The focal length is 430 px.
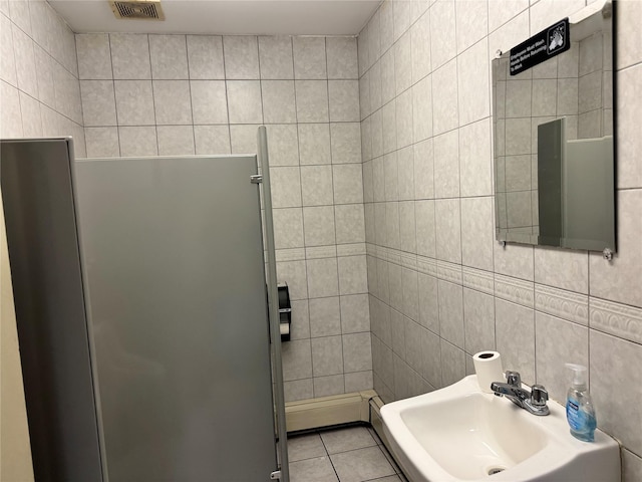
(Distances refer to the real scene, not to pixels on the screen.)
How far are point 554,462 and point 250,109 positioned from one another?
2.40 meters

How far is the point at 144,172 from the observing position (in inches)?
68.0

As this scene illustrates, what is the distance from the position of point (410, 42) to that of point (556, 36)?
38.5 inches

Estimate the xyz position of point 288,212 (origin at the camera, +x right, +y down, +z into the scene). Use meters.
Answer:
(-0.21, -0.19, 2.82)

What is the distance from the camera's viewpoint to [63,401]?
1.07 metres

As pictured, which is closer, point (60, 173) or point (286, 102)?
point (60, 173)

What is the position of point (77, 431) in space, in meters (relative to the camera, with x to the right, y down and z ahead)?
(-0.61, 0.47, 1.08)

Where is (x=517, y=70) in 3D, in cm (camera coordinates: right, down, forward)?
(60, -52, 133)

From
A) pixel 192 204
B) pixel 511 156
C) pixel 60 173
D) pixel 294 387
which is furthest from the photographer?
pixel 294 387

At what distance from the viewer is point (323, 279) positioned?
9.57 feet

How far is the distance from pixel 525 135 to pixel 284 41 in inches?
75.0

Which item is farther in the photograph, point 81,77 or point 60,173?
point 81,77

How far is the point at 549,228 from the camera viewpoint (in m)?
1.25

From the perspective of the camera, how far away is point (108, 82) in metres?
2.58

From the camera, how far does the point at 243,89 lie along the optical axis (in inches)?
107

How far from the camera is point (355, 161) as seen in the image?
9.50 feet

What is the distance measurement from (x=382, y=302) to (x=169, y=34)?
6.87 feet

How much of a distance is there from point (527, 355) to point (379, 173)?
57.0 inches

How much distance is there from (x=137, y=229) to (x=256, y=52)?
1.53m

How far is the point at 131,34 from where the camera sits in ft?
8.46

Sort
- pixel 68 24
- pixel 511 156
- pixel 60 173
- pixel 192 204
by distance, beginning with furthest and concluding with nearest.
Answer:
pixel 68 24 → pixel 192 204 → pixel 511 156 → pixel 60 173

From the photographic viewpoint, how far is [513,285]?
143 centimetres

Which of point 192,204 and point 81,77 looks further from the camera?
point 81,77
